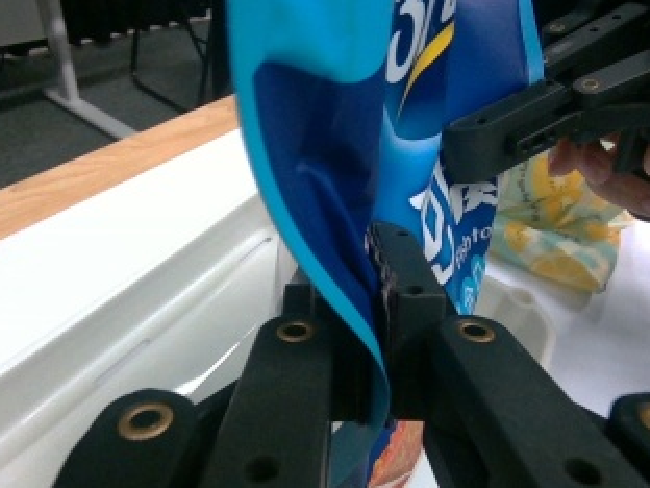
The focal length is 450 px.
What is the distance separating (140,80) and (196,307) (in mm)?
1954

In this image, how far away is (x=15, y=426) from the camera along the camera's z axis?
200 mm

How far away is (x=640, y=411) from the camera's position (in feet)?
0.19

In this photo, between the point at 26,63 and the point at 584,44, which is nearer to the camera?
the point at 584,44

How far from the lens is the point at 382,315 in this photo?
0.08m

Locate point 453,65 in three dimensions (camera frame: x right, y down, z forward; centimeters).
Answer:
(4.0, -5.5, 14.1)

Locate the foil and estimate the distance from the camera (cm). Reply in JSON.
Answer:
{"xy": [323, 155], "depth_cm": 7.7}

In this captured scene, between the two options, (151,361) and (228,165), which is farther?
(228,165)

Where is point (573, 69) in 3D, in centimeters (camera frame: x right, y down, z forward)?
(9.0, -6.3, 16.4)

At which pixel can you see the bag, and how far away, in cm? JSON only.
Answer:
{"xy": [334, 122], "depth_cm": 7.3}

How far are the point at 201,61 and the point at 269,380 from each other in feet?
7.79

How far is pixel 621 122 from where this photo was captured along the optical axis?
149 millimetres

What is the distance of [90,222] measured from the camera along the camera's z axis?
1.055 feet

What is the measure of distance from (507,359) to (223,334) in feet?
0.71

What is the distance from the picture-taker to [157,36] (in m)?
2.36

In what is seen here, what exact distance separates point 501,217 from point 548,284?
0.06 metres

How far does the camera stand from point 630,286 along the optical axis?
0.36 meters

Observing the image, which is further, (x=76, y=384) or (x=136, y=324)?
(x=136, y=324)

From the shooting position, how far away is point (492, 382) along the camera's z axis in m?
0.06
